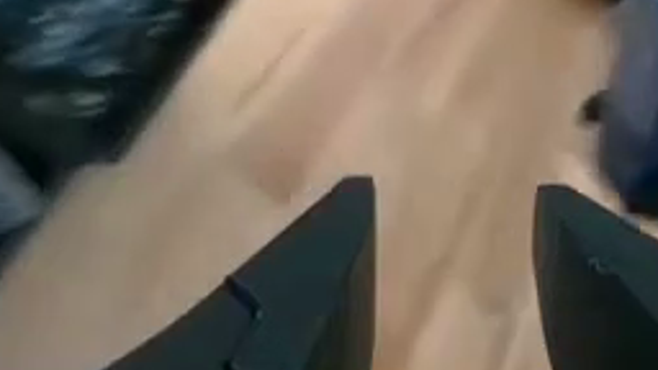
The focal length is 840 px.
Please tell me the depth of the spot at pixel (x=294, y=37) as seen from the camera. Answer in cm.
approx. 45.2 cm
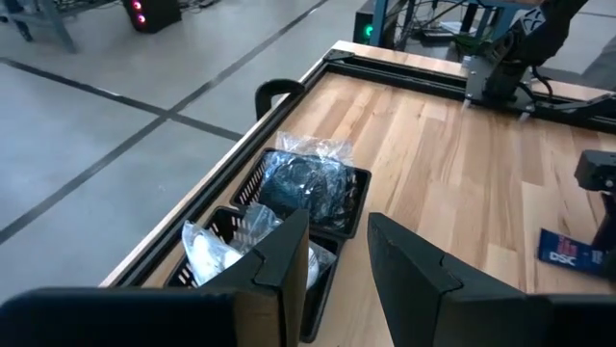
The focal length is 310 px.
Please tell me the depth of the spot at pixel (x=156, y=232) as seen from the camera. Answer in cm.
approx. 39.9 cm
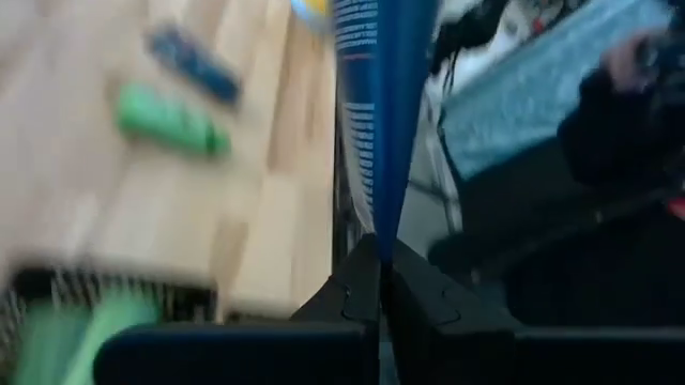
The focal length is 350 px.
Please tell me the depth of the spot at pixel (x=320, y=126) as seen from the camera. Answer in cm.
approx. 50.9 cm
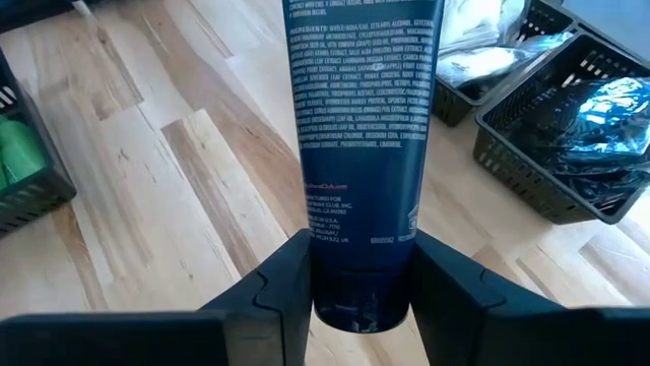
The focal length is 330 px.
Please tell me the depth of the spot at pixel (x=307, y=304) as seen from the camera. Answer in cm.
approx. 8.6 cm
